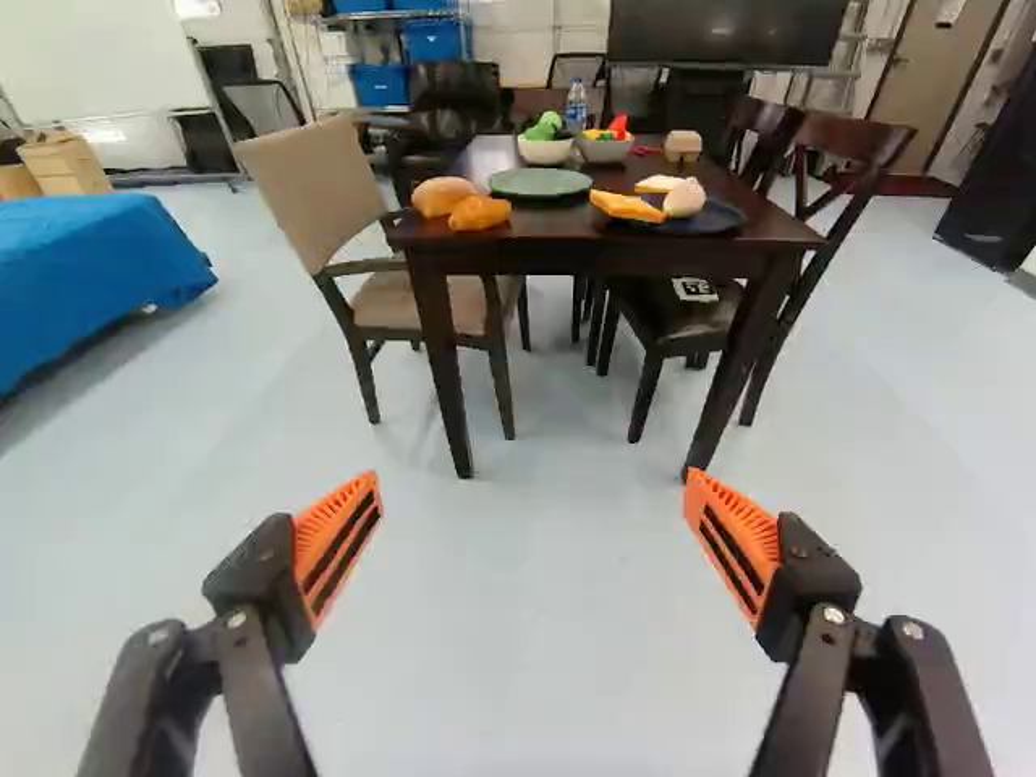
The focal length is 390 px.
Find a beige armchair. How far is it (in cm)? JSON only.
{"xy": [311, 170], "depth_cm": 93.1}
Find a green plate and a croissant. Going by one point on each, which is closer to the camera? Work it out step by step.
Green plate: at (523, 182), depth ≈ 92.9 cm
Croissant: at (479, 211), depth ≈ 68.8 cm
Depths: 68.8 < 92.9
Closer to the camera: croissant
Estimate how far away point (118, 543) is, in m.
1.031
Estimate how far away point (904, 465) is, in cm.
121.6
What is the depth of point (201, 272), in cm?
195.5
